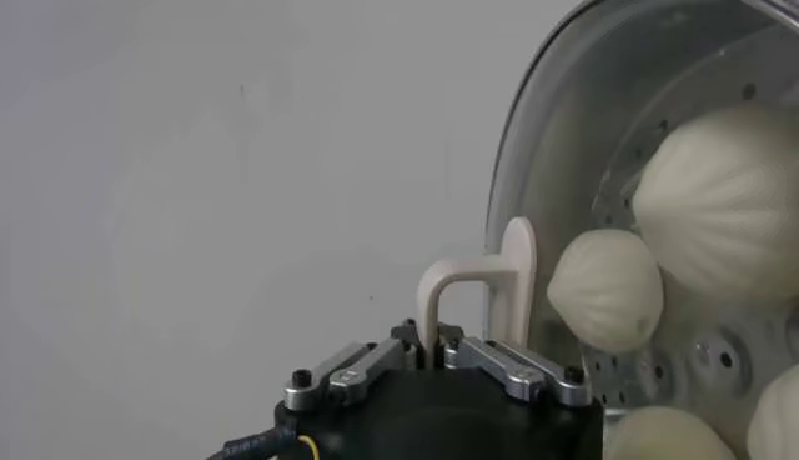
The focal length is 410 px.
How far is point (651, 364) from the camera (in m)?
0.24
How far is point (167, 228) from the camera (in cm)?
45.5
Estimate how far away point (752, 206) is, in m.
0.14
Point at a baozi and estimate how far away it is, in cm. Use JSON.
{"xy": [718, 201], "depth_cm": 14.7}
